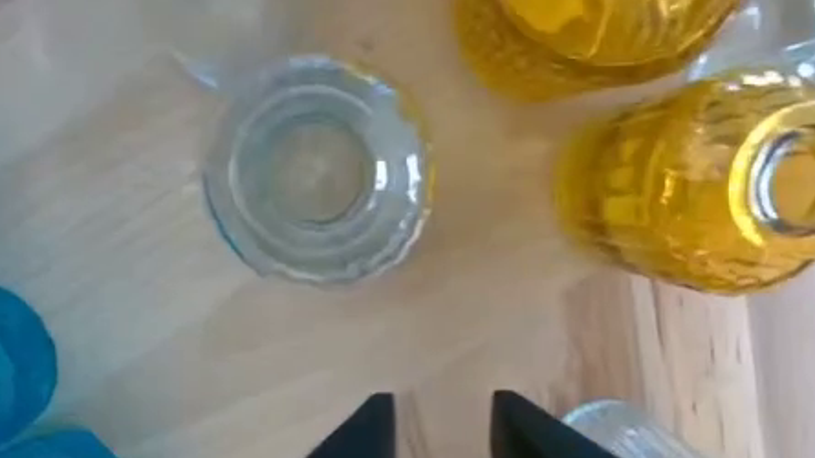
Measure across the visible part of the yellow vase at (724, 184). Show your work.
True size ≈ 5.4 cm
Edge pixels: (685, 88), (765, 285)
Size in the image = √((765 - 685)² + (285 - 88)²) = 213 px
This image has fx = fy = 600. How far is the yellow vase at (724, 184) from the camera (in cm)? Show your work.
Depth = focal length · true size / size in the image = 600 · 5.4 / 213 = 15.2 cm
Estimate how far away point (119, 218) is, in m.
0.222
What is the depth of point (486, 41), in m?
0.178
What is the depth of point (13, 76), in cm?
21.0
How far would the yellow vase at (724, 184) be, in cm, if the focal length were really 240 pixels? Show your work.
Depth = focal length · true size / size in the image = 240 · 5.4 / 213 = 6.1 cm
